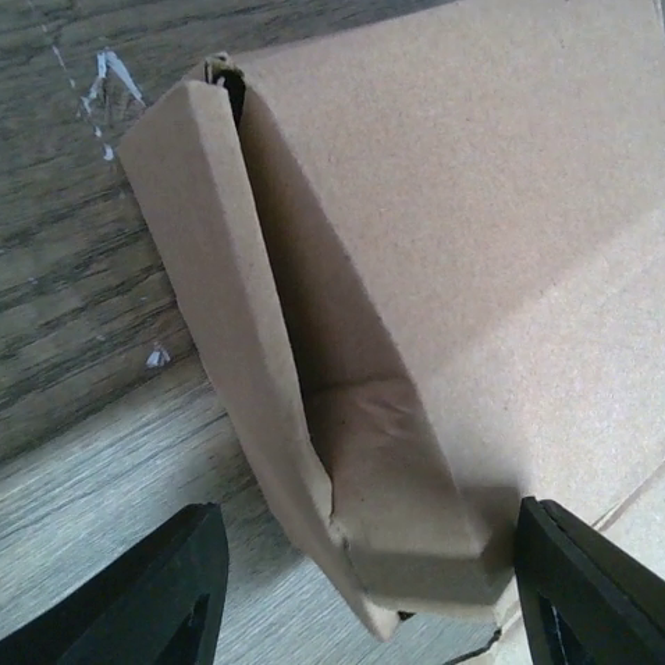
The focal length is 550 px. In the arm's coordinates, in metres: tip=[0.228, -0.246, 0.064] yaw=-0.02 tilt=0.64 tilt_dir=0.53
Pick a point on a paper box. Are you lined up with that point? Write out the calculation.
Paper box: pixel (450, 260)
Spot straight below the gripper: (370, 534)
Error right in the image: about 0.007 m
Error up in the image: about 0.047 m
Image right, in the arm's axes = (cos(yaw), sin(yaw)) = (cos(-0.02), sin(-0.02)) = (1.000, -0.020)
Image up, in the arm's axes = (-sin(yaw), cos(yaw)) = (0.020, 1.000)
Move = error right * image right + error up * image up = 0.007 * (1.000, -0.020) + 0.047 * (0.020, 1.000) = (0.008, 0.047) m
Target = tip + move = (0.228, -0.246) + (0.008, 0.047) = (0.236, -0.199) m
Distance to move = sqrt(0.008^2 + 0.047^2) = 0.048 m
Lined up (within 0.02 m)? 0.048 >= 0.02, so no
